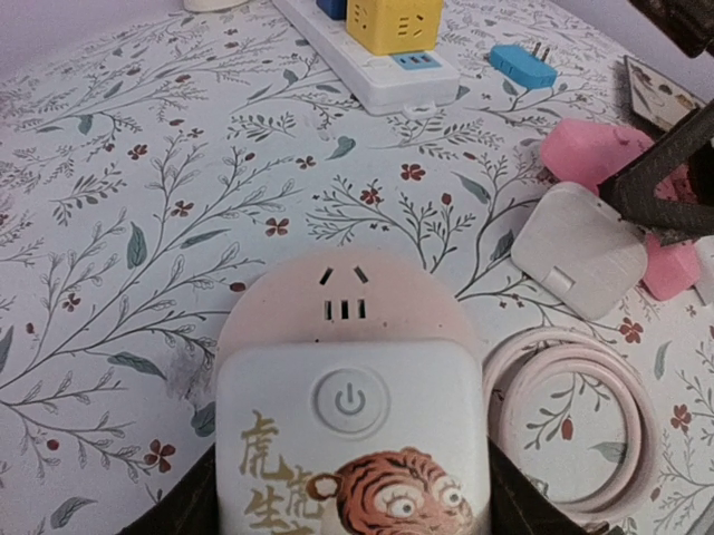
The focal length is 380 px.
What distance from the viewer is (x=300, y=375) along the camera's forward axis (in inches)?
2.81

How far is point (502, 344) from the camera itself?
0.174 m

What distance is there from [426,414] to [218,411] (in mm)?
42

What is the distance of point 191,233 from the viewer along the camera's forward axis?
0.202 meters

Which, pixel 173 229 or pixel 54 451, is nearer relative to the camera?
pixel 54 451

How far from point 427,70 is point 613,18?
573mm

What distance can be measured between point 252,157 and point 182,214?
6.1 cm

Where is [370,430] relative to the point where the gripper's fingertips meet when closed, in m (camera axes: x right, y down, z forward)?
(0.003, -0.020, -0.027)

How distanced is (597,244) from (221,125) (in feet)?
0.840

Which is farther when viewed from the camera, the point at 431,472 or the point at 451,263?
the point at 451,263

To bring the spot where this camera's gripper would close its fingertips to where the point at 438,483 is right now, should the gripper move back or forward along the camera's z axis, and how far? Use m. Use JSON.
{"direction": "back", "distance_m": 0.031}

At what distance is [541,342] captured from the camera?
0.573 ft

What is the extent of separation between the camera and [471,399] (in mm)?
71

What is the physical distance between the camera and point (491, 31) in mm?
395

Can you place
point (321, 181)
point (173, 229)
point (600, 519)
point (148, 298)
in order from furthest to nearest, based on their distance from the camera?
point (321, 181) > point (173, 229) > point (148, 298) > point (600, 519)

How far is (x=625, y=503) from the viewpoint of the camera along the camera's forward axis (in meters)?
0.126

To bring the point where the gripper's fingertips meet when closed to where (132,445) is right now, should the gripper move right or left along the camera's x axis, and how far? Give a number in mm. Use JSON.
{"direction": "left", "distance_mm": 100}

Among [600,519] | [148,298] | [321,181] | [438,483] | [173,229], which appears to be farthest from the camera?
[321,181]

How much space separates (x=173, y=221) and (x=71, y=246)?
7.3 centimetres

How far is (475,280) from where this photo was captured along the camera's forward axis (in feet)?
0.637

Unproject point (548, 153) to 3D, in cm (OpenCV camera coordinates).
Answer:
(12.4, -7.0, 21.4)

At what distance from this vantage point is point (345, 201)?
22.0 centimetres

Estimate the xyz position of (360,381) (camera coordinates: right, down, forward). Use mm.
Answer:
(1, 23, 71)

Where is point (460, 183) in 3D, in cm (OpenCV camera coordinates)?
(6.8, -5.0, 23.3)

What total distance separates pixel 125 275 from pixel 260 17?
1.185 feet

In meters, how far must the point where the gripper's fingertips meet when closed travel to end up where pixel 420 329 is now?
0.057

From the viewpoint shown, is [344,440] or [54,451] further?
[54,451]
